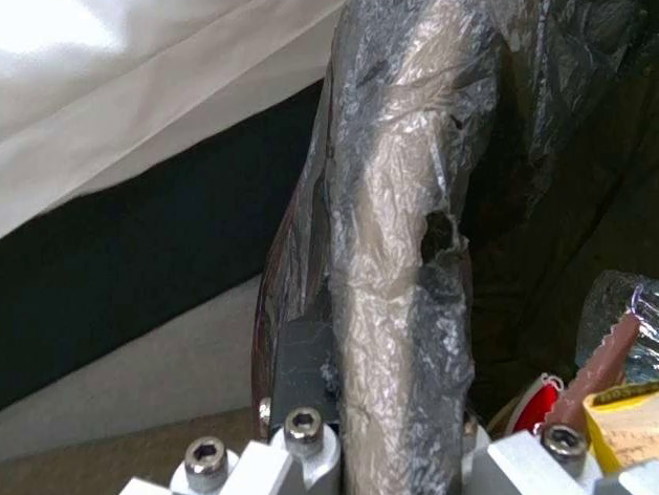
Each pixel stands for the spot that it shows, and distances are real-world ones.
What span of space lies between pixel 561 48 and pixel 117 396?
52.6cm

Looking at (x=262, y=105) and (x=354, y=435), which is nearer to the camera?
(x=354, y=435)

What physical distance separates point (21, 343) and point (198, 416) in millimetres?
244

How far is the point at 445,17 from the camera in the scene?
0.352 ft

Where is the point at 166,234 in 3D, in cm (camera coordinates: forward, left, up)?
(41.1, 13.3, 0.8)

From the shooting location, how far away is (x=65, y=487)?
55.0 centimetres

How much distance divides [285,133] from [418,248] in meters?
0.326

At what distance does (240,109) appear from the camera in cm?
36.4

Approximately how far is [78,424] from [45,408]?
4.3 centimetres

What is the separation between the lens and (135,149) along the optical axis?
322mm

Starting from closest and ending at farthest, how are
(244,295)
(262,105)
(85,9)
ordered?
(85,9), (262,105), (244,295)

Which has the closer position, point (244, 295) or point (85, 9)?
point (85, 9)

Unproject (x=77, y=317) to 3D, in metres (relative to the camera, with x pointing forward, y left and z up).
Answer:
(0.410, 0.207, -0.043)

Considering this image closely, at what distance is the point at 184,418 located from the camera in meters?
0.600

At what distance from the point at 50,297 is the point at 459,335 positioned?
14.98 inches

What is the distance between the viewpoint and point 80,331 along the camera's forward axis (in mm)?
419

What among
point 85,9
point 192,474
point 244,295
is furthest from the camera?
point 244,295

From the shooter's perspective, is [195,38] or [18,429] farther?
[18,429]

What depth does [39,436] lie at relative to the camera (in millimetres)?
546

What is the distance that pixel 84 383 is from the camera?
514 mm

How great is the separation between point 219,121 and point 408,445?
30.0 centimetres

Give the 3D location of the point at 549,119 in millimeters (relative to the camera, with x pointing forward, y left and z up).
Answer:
(132, -56, 24)

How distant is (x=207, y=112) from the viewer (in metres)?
0.342
